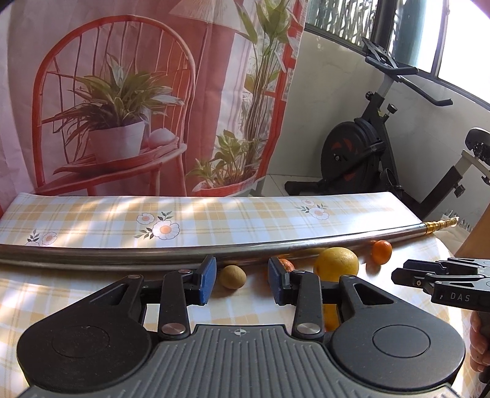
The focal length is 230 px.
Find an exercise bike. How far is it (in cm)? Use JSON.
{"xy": [358, 162], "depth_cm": 107.0}
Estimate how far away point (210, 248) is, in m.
0.25
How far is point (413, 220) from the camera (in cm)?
44.9
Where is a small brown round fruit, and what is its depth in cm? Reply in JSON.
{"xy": [232, 277], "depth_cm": 23.6}
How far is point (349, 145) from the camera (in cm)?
113.8
